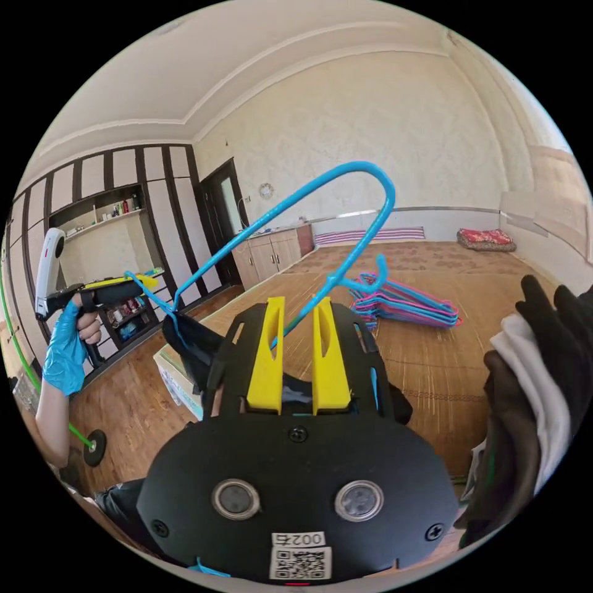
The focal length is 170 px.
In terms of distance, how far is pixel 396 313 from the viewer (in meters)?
0.79

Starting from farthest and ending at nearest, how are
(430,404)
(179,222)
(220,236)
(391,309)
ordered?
(220,236) > (179,222) > (391,309) > (430,404)

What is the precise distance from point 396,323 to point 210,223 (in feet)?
18.11

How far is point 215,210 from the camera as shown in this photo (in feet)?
14.51

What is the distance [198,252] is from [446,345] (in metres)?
5.51

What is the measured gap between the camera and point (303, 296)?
135.8 cm

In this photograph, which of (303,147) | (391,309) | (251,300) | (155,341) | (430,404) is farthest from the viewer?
(155,341)

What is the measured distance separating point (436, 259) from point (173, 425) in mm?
3372

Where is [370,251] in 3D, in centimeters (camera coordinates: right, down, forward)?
(99.1, -68.8, 226.2)

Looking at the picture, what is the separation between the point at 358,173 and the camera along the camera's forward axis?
236.9cm

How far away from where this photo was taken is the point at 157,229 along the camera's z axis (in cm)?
332.2

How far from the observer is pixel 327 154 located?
98.05 inches

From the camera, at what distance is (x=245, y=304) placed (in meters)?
1.43

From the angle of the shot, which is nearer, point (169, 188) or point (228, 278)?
point (169, 188)

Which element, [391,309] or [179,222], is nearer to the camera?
[391,309]

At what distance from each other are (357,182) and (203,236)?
4.38m

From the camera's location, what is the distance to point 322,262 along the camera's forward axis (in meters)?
2.25

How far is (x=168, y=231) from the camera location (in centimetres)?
359.2

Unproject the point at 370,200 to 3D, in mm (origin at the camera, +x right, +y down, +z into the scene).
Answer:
(1219, -1725, 2562)

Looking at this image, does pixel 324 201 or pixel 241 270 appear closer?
pixel 324 201

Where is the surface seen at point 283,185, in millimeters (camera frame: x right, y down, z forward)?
(-328, -2409, 3178)

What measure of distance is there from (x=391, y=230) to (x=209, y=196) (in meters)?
4.96

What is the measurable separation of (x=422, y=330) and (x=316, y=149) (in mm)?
3478
